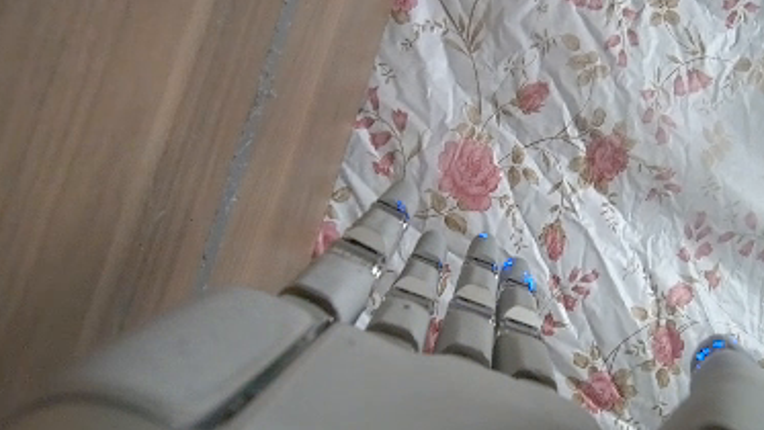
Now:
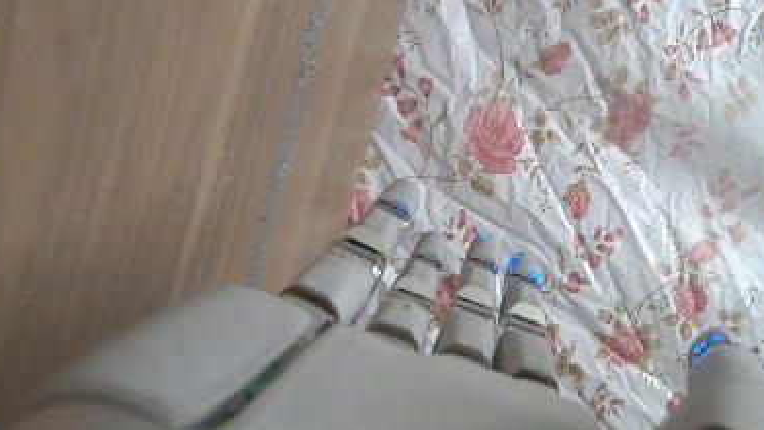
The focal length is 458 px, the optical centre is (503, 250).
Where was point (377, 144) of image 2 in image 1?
[347, 176]
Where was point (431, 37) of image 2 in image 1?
[407, 71]
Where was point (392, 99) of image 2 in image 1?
[364, 131]
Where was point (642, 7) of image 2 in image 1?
[619, 51]
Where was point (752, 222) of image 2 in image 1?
[728, 267]
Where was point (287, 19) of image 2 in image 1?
[239, 45]
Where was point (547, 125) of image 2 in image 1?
[524, 163]
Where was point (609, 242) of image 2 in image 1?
[585, 284]
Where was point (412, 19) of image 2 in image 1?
[389, 52]
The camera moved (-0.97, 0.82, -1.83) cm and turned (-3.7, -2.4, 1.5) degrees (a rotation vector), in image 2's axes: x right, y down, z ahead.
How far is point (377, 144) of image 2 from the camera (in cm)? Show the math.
In image 1: (347, 176)
Lens distortion: small, but non-square pixels can throw off triangulation
Depth by eye: about 55.6 cm
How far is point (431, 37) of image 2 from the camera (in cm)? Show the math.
In image 1: (407, 71)
Lens distortion: small, but non-square pixels can throw off triangulation
Depth by eye: about 55.2 cm
